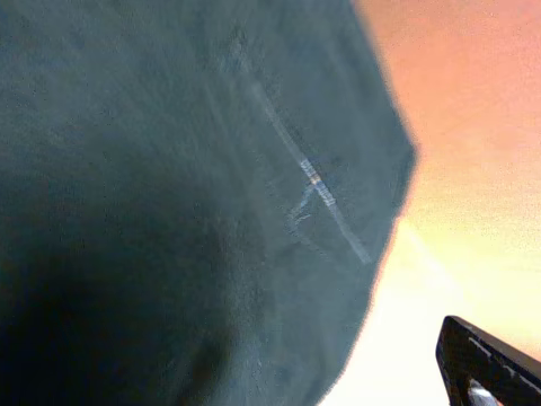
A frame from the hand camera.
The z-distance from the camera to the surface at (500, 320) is 62.3 centimetres.
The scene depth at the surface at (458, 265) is 51.6 centimetres.
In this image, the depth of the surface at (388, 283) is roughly 41.3 centimetres.
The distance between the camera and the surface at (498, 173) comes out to 34.1 centimetres.
